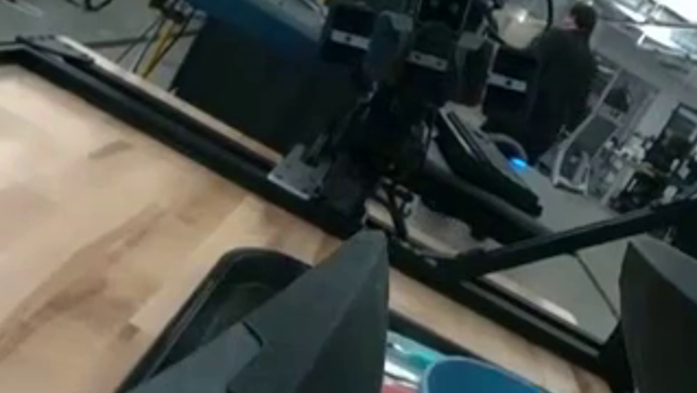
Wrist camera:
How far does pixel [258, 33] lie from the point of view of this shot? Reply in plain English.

Depth: 1.154 m.

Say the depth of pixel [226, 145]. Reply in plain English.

Roughly 0.770 m.

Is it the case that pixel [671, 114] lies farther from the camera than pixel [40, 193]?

Yes

